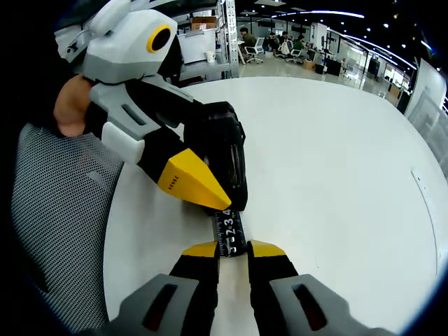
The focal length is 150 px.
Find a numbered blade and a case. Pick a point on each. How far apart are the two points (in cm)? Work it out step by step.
Numbered blade: at (229, 232), depth: about 11.4 cm
Case: at (222, 150), depth: about 10.3 cm
Difference across the image: about 6.4 cm
Depth difference = 11.4 - 10.3 = 1.1 cm
Total distance = sqrt(difference across the image^2 + depth difference^2) = sqrt(6.4^2 + 1.1^2) = 6.5 cm
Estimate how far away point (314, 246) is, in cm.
11.3
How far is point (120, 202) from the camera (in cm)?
15.9
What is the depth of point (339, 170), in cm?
16.4
